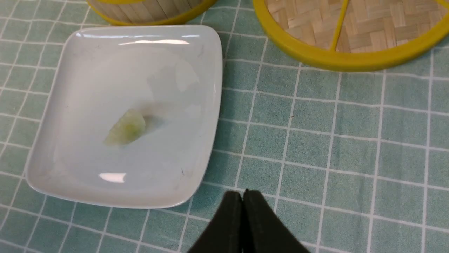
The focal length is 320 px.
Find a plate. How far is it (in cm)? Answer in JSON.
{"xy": [147, 69], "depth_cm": 43.2}
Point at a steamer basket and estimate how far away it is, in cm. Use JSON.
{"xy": [124, 12], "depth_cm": 42.6}
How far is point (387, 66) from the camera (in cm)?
35.7
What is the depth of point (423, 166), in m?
0.322
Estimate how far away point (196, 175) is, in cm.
35.4
